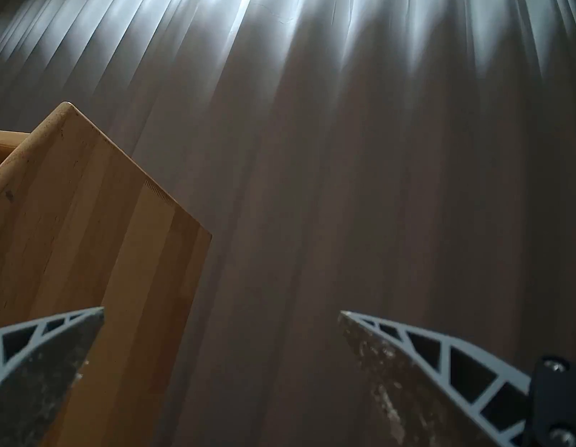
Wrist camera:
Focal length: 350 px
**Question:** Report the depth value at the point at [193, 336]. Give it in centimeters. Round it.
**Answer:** The depth is 96 centimeters.

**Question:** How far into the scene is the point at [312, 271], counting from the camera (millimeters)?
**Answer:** 965 millimeters, roughly.

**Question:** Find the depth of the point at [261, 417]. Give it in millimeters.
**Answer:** Around 852 millimeters.

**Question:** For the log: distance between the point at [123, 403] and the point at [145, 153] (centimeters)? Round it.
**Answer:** I'd say 107 centimeters.

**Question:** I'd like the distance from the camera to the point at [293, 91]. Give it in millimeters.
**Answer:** The camera is 1200 millimeters from the point at [293, 91].

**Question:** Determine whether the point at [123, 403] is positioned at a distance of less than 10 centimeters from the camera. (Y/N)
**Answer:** N

